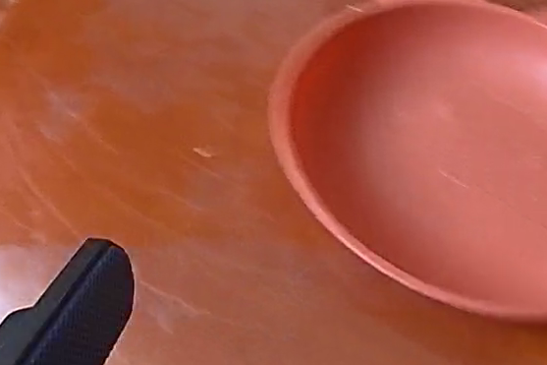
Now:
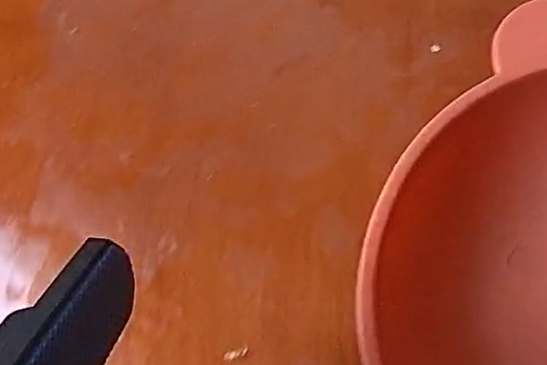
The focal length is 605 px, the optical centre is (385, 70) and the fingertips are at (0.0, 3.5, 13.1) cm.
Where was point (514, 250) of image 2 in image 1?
[381, 110]
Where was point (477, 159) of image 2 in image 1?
[355, 56]
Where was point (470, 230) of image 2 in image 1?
[350, 92]
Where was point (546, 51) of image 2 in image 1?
out of view
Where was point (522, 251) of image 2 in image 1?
[387, 111]
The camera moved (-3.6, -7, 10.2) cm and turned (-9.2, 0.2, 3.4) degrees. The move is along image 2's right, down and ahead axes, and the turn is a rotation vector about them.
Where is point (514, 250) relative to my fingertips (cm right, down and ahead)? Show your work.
In image 1: (381, 110)
Lens distortion: small
With the camera's turn undone = (381, 110) rotated by (9.2, -0.2, -3.4) degrees = (378, 13)
Disparity in y = 13 - 250 = -237 px
Pixels from centre = 13 - 70 = -57 px
Depth = (focal length · move down - pixels from centre · move ahead) / disparity = (605 · (-7) - (-57) · 10.2) / (-237) = (-4235 - (-581.4)) / (-237) = -3653.6 / (-237) = 15.4 cm
Right of the camera ≈ 3.4 cm
Down from the camera ≈ 4.8 cm
From the fingertips = (right, down, depth) - fingertips = (3.4, 4.8, 15.4) - (0.0, 3.5, 13.1) = (3.4, 1.3, 2.3) cm
Is that point where the fingertips would close? no
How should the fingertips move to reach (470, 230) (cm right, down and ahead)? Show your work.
In image 1: (350, 92)
Lens distortion: small
With the camera's turn undone = (350, 92) rotated by (9.2, -0.2, -3.4) degrees = (346, -3)
Disparity in y = -3 - 230 = -233 px
Pixels from centre = -3 - 70 = -73 px
Depth = (focal length · move down - pixels from centre · move ahead) / disparity = (605 · (-7) - (-73) · 10.2) / (-233) = (-4235 - (-744.6)) / (-233) = -3490.4 / (-233) = 15.0 cm
Right of the camera ≈ 2.2 cm
Down from the camera ≈ 4.1 cm
From the fingertips = (right, down, depth) - fingertips = (2.2, 4.1, 15.0) - (0.0, 3.5, 13.1) = (2.2, 0.6, 1.9) cm
Is that point where the fingertips would close? no
